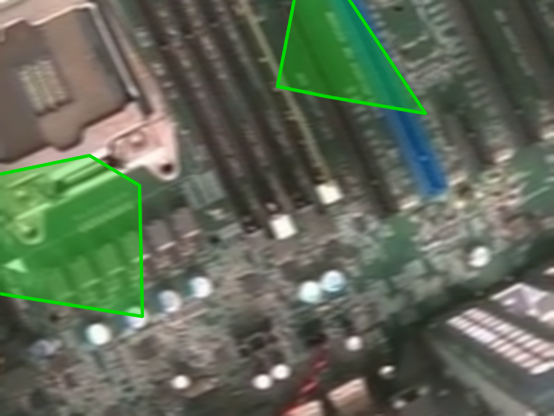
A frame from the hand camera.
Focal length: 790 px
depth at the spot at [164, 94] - 29.5cm
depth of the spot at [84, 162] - 29.2cm
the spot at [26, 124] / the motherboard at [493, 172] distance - 18.1cm
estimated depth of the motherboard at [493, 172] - 30.9cm
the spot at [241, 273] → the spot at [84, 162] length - 7.3cm
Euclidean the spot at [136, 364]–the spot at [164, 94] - 10.4cm
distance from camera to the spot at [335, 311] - 30.6cm
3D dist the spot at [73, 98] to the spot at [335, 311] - 12.9cm
